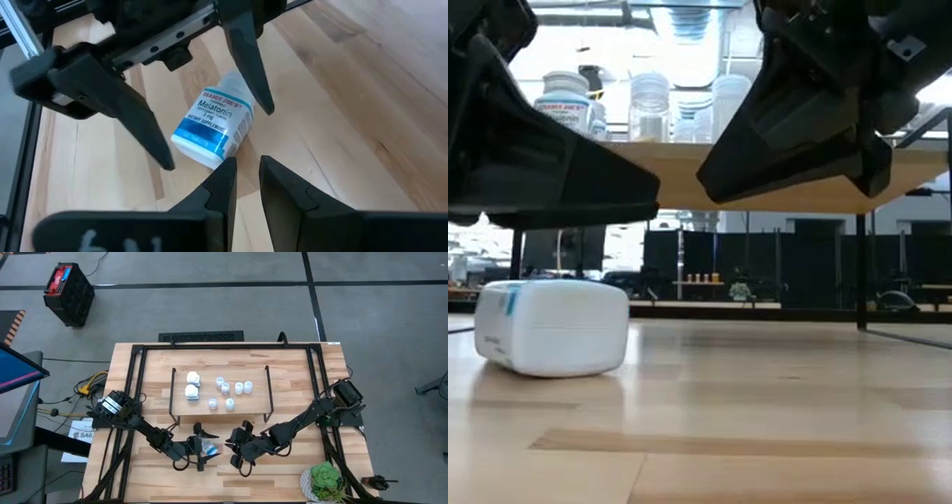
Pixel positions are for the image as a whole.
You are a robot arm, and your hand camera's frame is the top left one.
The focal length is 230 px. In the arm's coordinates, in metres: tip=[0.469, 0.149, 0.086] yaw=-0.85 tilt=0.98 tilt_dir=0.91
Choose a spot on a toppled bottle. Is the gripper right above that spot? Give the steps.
Toppled bottle: pixel (212, 129)
Where the gripper would land: (270, 210)
Gap right in the picture: about -0.035 m
Gap up in the picture: about 0.052 m
Picture right, in the arm's axes = (cos(yaw), sin(yaw)) = (cos(-0.85), sin(-0.85)) = (0.660, -0.751)
Picture up, in the arm's axes = (-sin(yaw), cos(yaw)) = (0.751, 0.660)
Move = gap right * picture right + gap up * picture up = -0.035 * (0.660, -0.751) + 0.052 * (0.751, 0.660) = (0.016, 0.061) m
Target = tip + move = (0.469, 0.149) + (0.016, 0.061) = (0.485, 0.210) m
Distance to move = sqrt(0.016^2 + 0.061^2) = 0.063 m
Lined up (within 0.02 m)? 0.063 >= 0.02, so no
